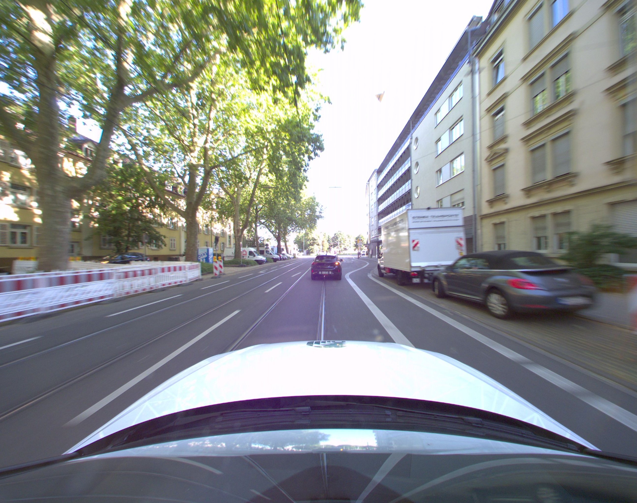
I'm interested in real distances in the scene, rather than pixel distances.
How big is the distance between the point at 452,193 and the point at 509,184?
241 inches

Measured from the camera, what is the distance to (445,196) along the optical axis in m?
20.6

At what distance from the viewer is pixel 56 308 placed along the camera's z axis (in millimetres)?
6461

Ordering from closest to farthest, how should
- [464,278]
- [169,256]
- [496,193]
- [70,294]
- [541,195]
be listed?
[464,278] → [70,294] → [541,195] → [496,193] → [169,256]

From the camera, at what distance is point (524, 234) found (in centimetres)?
1258

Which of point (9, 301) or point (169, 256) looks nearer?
point (9, 301)

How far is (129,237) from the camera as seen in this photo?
2409cm

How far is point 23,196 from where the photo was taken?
18.1m

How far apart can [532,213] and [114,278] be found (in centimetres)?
1844

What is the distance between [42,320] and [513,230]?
19.4m

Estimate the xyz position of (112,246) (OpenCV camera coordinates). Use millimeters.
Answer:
(-22225, -375, 25150)

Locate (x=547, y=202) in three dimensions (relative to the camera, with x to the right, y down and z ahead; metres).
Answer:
(10.52, -2.22, 11.16)

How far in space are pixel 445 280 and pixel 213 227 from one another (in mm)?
48259

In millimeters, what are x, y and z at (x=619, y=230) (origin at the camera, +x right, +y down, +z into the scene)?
(10756, -681, 8650)

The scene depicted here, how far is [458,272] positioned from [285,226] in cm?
4261

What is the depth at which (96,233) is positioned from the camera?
70.5 feet

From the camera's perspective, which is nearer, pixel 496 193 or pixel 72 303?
pixel 72 303

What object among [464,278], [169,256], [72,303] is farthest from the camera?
[169,256]

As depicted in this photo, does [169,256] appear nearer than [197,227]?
No

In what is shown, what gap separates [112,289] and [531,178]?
20007mm

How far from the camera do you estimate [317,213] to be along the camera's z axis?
60.7 meters

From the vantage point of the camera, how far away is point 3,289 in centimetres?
548

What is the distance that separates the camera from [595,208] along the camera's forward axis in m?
9.32
